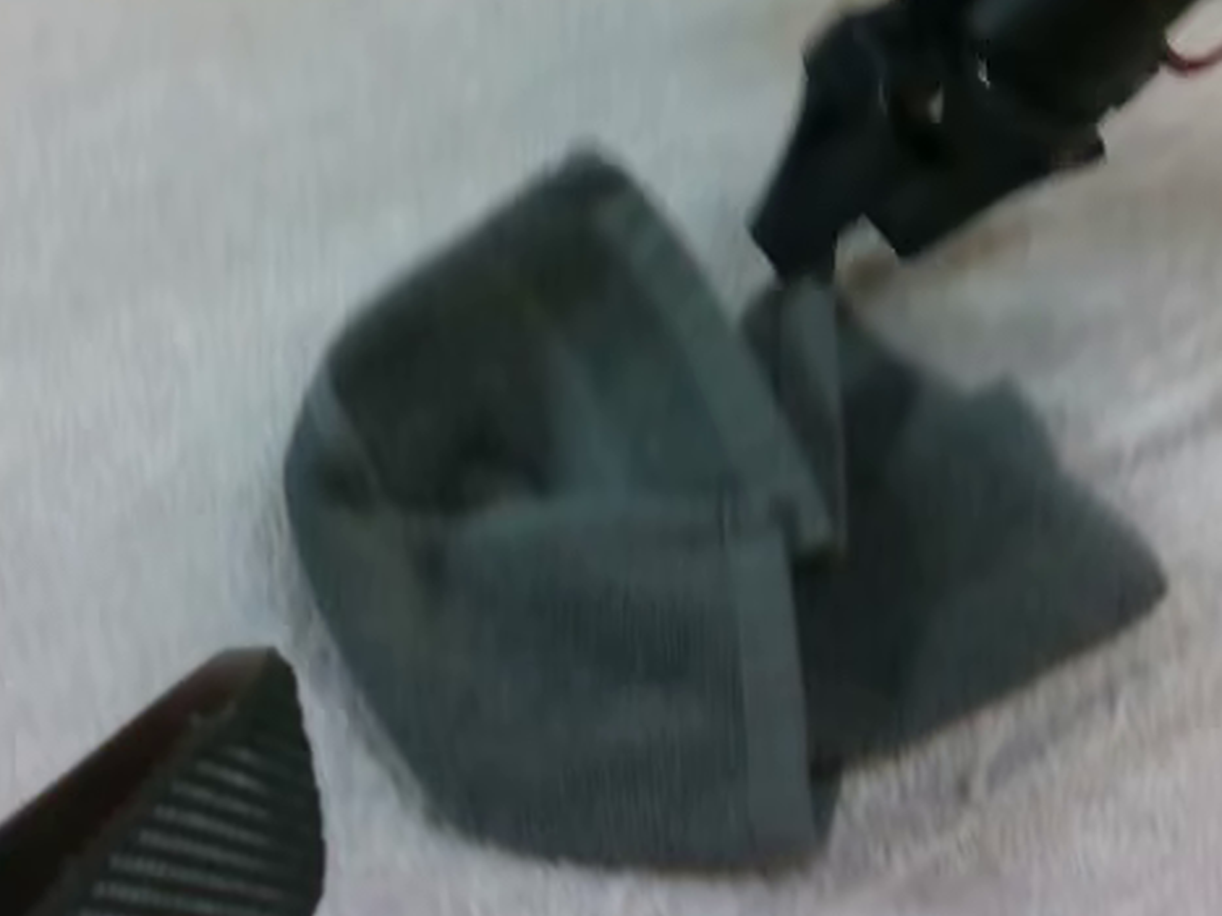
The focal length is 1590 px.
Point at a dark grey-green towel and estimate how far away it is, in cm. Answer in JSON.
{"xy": [647, 566], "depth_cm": 42.0}
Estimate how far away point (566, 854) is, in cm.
39.2
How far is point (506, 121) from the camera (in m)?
0.554
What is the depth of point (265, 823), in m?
0.094
